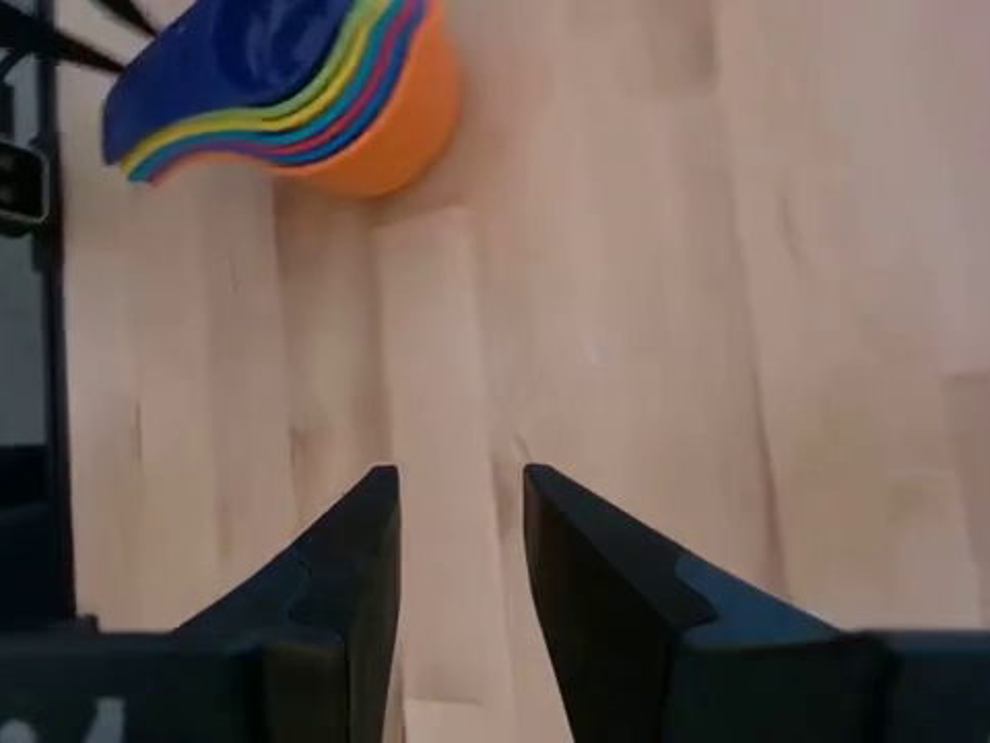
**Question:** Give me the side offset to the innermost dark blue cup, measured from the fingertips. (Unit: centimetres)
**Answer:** 6.7 to the left

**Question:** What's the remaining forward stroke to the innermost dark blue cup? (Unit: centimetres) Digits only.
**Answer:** 15.7

